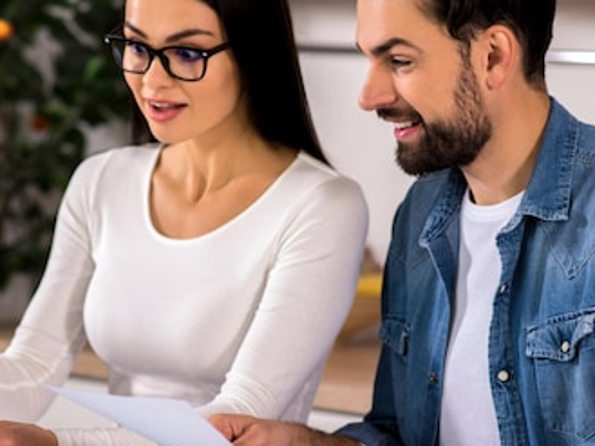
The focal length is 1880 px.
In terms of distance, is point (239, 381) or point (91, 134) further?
point (91, 134)

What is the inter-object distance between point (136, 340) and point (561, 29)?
1614 millimetres

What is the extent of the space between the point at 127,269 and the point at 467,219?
0.52 meters

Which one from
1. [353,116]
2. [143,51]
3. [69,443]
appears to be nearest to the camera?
[69,443]

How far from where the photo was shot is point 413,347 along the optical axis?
2.22 m

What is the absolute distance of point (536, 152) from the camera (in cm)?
213

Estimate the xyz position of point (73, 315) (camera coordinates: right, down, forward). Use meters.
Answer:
(-0.31, 0.13, 2.56)

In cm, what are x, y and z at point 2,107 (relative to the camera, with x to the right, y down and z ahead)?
(-69, -27, 436)

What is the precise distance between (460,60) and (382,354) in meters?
0.41

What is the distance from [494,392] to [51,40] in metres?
2.56

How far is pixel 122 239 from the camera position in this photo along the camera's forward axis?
2.54m

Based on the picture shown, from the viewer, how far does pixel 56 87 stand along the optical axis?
13.7ft

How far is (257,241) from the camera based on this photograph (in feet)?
7.98

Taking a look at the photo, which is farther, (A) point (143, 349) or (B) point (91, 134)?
(B) point (91, 134)

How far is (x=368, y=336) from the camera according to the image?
12.9ft

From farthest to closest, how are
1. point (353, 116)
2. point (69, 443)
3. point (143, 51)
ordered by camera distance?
point (353, 116) > point (143, 51) > point (69, 443)

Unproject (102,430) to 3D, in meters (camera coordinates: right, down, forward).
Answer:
(-0.22, 0.23, 2.06)

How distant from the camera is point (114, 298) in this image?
98.1 inches

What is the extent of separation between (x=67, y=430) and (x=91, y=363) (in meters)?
1.78

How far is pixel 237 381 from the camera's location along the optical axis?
7.40 ft

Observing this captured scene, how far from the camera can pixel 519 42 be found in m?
2.11

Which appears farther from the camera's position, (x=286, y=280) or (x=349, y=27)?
(x=349, y=27)

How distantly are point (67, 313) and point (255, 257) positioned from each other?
300 mm
